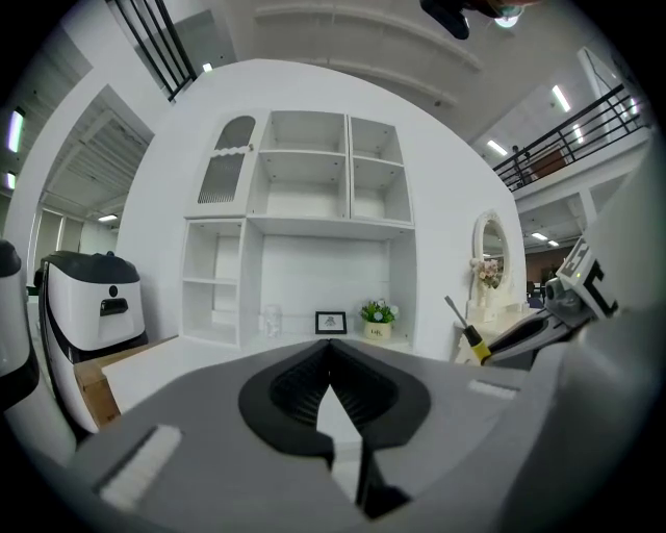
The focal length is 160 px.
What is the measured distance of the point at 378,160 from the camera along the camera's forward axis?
0.633 meters

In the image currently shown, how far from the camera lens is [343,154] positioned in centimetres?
61.6

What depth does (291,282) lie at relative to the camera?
78.2 cm

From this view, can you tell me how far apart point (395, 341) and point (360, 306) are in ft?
0.861

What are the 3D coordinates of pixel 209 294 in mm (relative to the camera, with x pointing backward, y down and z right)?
(-688, 155, -620)

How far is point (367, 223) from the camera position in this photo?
59.3 cm

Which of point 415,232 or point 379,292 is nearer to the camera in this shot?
point 415,232

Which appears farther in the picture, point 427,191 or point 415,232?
point 427,191

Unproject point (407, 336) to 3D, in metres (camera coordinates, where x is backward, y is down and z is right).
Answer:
(-0.616, 0.321, 0.342)

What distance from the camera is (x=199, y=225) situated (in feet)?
1.790

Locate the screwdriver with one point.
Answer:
(467, 331)

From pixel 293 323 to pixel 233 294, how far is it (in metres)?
0.353

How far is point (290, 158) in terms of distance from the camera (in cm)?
63.1

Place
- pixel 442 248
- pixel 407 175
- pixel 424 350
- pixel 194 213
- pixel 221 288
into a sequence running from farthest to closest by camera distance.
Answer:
1. pixel 442 248
2. pixel 424 350
3. pixel 221 288
4. pixel 407 175
5. pixel 194 213

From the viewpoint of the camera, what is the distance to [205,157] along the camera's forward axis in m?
0.530

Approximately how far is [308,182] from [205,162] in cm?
53.6

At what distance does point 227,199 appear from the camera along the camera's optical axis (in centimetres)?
52.8

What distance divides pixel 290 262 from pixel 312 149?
28.61 inches
